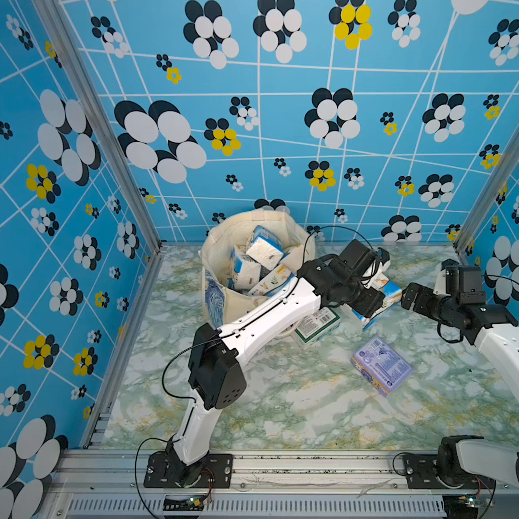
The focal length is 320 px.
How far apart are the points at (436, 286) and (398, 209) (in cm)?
49.2
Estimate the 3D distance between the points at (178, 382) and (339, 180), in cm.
80.4
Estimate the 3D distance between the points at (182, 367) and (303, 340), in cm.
35.8
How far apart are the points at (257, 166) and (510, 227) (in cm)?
82.3
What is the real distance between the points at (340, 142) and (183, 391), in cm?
85.4
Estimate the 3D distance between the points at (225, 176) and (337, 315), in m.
0.579
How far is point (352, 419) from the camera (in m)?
0.830
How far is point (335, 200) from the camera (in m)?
1.128
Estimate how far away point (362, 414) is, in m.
0.838
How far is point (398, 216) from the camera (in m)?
1.169
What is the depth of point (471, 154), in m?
0.987
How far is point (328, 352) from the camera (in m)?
0.949
